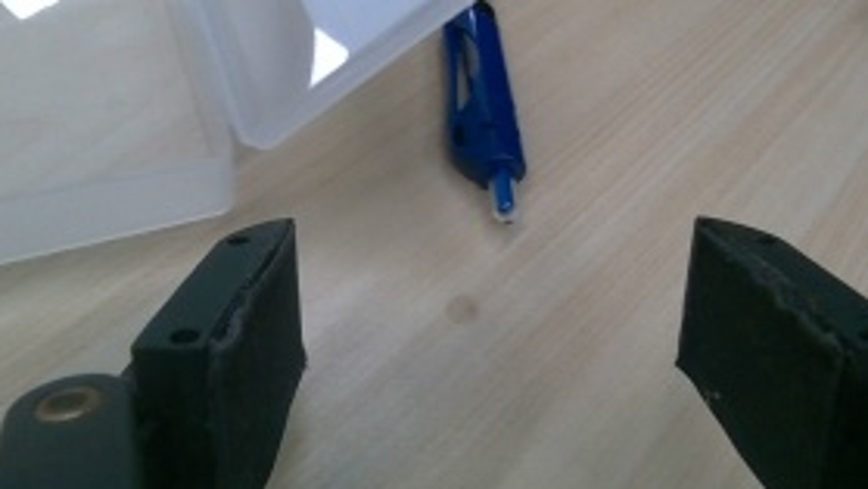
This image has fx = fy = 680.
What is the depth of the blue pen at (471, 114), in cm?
16.0
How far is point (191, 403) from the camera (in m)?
0.07
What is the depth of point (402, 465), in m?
0.12
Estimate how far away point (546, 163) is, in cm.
15.9
